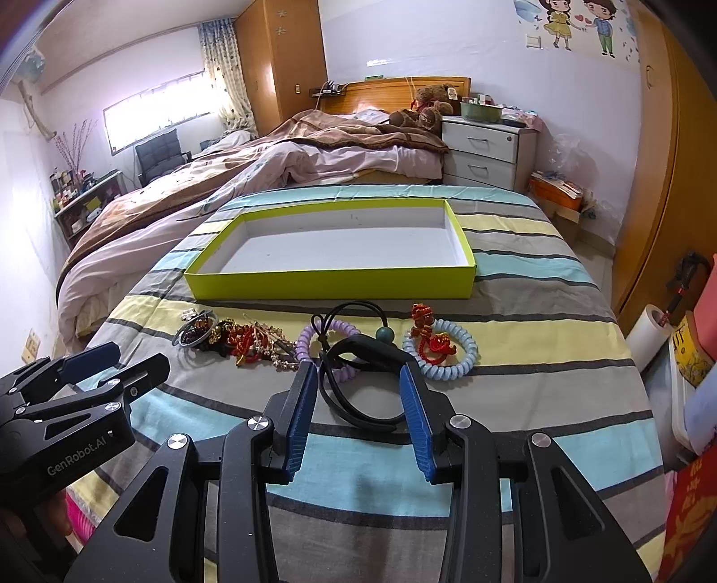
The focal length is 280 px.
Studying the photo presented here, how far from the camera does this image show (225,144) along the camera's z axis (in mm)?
2123

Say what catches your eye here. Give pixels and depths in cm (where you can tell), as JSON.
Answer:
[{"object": "pale blue coil tie", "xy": [456, 353]}, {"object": "red knotted ornament", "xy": [425, 327], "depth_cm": 19.0}, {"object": "black band", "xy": [358, 382]}, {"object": "green bead", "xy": [384, 334], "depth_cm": 19.0}, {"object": "lilac coil tie", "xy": [306, 339]}]

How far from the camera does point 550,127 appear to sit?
3.245 ft

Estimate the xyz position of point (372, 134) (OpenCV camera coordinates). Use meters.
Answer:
(0.079, -0.822, 1.187)

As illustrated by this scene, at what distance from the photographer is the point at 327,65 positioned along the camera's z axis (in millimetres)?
1885

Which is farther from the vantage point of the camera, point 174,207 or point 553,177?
point 553,177

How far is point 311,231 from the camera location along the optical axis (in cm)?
34.6

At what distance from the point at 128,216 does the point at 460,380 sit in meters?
1.104

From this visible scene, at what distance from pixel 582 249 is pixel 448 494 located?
64.74 inches

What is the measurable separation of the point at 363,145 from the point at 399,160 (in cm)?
16.9

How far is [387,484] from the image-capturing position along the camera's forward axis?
0.406ft

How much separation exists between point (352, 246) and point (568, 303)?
9.30 inches

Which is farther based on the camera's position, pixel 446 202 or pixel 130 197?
pixel 130 197

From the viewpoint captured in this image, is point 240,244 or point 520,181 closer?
point 240,244

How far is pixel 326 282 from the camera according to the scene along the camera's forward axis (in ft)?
0.749

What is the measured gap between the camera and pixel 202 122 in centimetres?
209.5

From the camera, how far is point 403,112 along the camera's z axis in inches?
48.57

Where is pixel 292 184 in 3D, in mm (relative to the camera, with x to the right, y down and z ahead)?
(-221, -403, 877)
